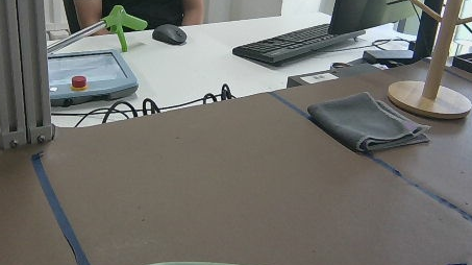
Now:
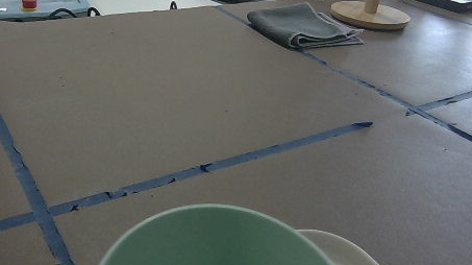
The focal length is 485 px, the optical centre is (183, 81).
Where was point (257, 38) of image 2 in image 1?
[322, 137]
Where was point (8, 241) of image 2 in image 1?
out of view
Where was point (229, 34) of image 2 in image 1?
[293, 134]
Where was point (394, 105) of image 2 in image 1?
out of view
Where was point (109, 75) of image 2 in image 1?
[187, 202]
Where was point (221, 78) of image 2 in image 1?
[298, 201]
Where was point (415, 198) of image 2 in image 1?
out of view
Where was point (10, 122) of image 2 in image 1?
out of view
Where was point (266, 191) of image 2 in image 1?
out of view
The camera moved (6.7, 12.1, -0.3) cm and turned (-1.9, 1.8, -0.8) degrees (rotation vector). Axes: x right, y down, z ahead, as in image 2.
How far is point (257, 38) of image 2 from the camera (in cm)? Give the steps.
In image 1: (322, 137)
Lens distortion: small
Corrected for the turn = (322, 137) rotated by (1.9, -1.8, 0.8) degrees = (305, 122)
Parallax in y = 122 - 38 = 84 px
Pixels from centre = 122 - 81 = 41 px
Depth = (focal length × move down - pixels from centre × move ahead) / parallax = (485 × 12.1 - 41 × (-0.3)) / 84 = (5868.5 - (-12.3)) / 84 = 5880.8 / 84 = 70.0 cm
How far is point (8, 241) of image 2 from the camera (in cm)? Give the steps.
In image 1: out of view, so can't triangulate
Depth ≈ 29.9 cm
